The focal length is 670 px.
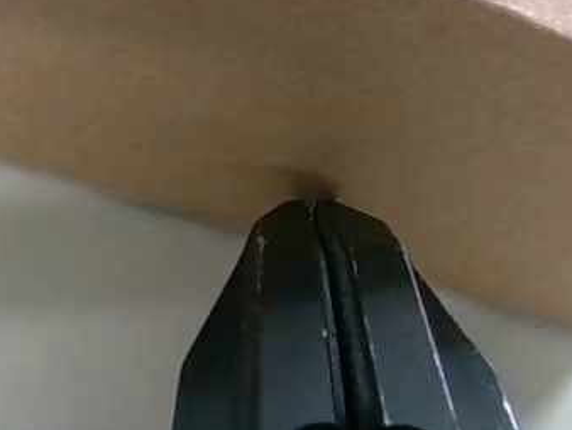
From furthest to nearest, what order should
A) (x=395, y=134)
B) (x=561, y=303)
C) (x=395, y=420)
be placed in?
(x=561, y=303) > (x=395, y=134) > (x=395, y=420)

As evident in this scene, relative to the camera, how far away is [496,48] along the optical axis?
69 mm

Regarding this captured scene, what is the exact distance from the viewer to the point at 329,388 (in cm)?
6.1

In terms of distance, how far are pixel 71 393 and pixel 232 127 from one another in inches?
1.60

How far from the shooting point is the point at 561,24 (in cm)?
6.7

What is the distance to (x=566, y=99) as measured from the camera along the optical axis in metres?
0.074

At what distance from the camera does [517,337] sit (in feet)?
0.401

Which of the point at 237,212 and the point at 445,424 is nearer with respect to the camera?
the point at 445,424

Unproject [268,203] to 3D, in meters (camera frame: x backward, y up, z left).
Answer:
(-0.097, 0.002, 0.003)

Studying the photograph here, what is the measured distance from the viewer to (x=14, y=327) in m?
0.089

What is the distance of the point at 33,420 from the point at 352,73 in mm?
59

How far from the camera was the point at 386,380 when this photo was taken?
0.062 m

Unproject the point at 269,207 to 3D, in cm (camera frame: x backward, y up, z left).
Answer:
(-9.7, 0.1, 0.2)

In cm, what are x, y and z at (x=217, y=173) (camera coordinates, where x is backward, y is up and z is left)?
(-9.2, 0.6, 1.0)

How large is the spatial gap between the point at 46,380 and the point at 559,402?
0.283 ft

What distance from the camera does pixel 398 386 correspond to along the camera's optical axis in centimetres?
6.2

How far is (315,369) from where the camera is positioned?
62 millimetres

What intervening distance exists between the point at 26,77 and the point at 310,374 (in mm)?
50

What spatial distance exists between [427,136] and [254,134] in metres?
0.021

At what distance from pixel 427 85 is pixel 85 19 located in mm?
38

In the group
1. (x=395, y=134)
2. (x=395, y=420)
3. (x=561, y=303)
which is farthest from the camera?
(x=561, y=303)

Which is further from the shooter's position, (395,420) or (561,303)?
(561,303)
